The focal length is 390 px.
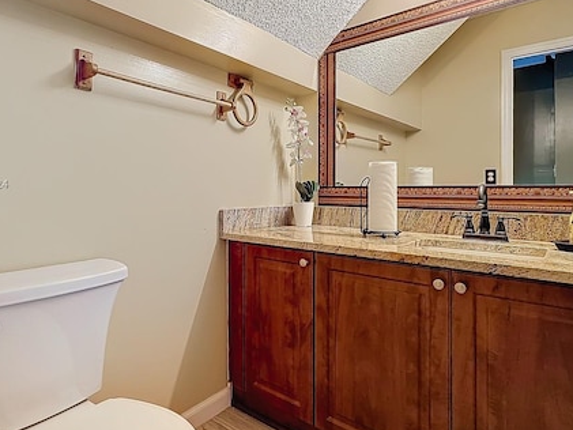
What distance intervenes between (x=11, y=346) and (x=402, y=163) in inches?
67.2

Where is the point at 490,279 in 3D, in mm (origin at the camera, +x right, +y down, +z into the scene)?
(577, 178, 1149)

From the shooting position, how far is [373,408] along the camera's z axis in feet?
4.67

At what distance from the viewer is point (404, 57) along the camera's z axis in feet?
6.37

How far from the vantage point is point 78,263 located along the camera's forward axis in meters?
1.27

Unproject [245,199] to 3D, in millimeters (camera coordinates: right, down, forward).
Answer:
(-210, -86, 1952)

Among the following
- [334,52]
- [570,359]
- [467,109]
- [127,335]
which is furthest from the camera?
[334,52]

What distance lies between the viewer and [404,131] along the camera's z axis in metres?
1.96

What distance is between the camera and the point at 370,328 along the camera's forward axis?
1403 millimetres

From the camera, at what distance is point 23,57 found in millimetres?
1147

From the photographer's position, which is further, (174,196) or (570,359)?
(174,196)

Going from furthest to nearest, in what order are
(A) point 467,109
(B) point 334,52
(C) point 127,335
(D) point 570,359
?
(B) point 334,52
(A) point 467,109
(C) point 127,335
(D) point 570,359

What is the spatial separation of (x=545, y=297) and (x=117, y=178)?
4.59ft

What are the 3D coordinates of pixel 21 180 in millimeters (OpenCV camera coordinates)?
(-833, -111, 1174)

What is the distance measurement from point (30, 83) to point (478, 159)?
1765 millimetres

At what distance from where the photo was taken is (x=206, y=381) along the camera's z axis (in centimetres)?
183

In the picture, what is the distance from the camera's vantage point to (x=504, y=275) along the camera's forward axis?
1.12 metres

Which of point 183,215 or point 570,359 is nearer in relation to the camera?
point 570,359

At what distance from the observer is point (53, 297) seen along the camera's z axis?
104cm

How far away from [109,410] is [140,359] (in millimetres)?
521

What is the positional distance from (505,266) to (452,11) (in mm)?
1253

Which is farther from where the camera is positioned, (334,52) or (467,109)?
(334,52)

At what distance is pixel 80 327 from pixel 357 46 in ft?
6.01
